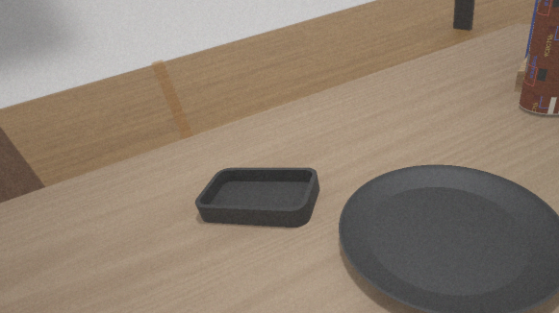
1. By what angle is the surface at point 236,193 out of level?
0°.
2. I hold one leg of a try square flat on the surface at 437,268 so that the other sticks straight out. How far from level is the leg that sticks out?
90°.
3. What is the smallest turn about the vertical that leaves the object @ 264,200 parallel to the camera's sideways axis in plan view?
18°.
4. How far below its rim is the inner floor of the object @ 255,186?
1.4 centimeters.
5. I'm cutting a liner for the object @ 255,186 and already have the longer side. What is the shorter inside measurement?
5.3 centimeters.
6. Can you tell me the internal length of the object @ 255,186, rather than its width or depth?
9.9 centimeters.
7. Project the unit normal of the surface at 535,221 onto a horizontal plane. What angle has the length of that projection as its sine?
23°.
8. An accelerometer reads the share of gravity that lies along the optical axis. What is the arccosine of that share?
60°.
